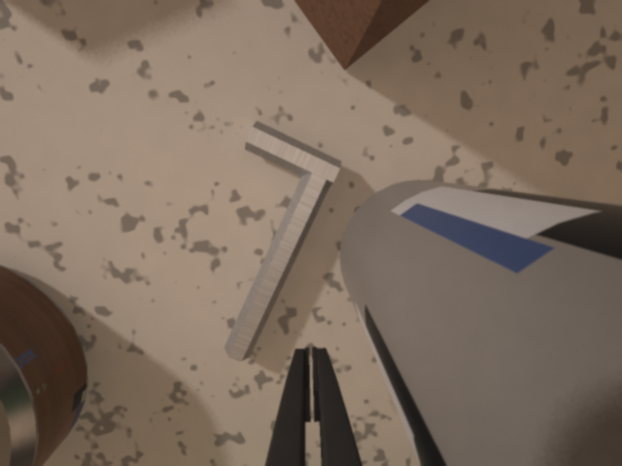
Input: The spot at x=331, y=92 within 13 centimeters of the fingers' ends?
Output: Yes.
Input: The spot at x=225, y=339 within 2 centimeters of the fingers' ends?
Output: No.
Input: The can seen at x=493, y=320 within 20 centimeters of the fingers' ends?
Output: Yes.
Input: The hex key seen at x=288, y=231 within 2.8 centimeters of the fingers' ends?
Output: No.
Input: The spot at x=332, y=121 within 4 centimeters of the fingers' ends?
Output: No.
